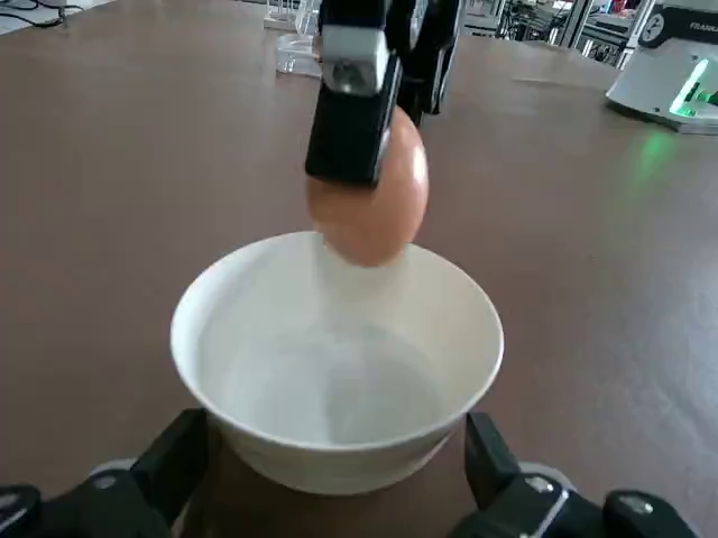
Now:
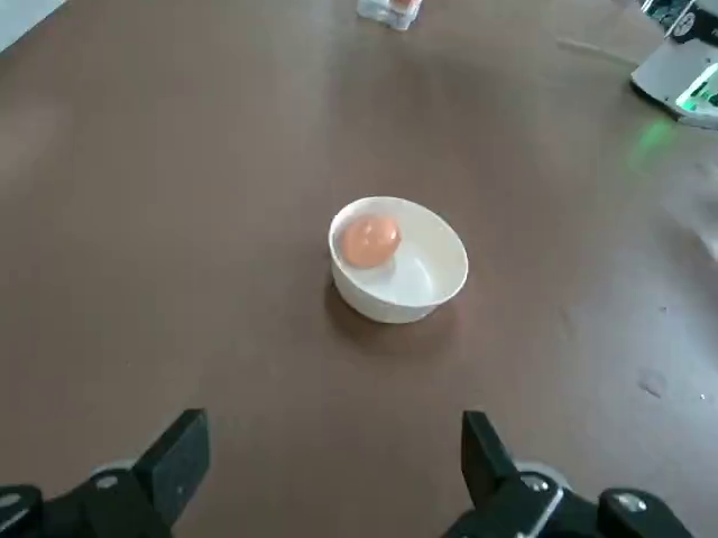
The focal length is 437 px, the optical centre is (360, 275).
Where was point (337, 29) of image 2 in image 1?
[250, 83]
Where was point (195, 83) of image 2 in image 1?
[22, 144]
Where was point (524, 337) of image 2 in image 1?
[641, 480]
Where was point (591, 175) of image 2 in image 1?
[615, 191]
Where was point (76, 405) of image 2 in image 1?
out of view
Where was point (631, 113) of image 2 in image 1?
[624, 128]
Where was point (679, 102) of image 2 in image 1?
[673, 110]
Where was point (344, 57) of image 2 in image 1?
[258, 105]
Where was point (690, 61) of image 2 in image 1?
[672, 62]
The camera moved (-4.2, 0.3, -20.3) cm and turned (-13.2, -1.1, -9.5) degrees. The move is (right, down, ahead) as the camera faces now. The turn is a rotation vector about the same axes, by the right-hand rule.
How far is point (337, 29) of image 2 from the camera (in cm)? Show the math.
Match in image 1: (250, 83)
Lens distortion: small
Without the rotation = (250, 83) rotated by (13.2, 1.1, 9.5) degrees = (290, -70)
Disparity in y = -70 - 29 = -99 px
Pixels from centre = -70 - 275 = -345 px
Depth = (focal length * move down - pixels from centre * move ahead) / disparity = (437 * 0.3 - (-345) * (-20.3)) / (-99) = (131.1 - 7003.5) / (-99) = -6872.4 / (-99) = 69.4 cm
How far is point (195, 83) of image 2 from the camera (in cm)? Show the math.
Match in image 1: (22, 144)
Lens distortion: small
Without the rotation = (22, 144) rotated by (13.2, 1.1, 9.5) degrees = (33, -35)
Disparity in x = 33 - 195 = -162 px
Pixels from centre = 33 - 360 = -327 px
Depth = (focal length * move right - pixels from centre * move ahead) / disparity = (437 * (-4.2) - (-327) * (-20.3)) / (-162) = (-1835.4 - 6638.1) / (-162) = -8473.5 / (-162) = 52.3 cm
